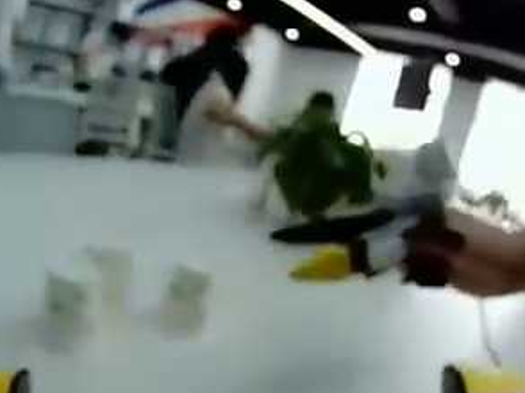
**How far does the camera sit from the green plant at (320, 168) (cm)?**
78.3 cm

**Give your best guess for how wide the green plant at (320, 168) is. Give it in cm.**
22.3 cm

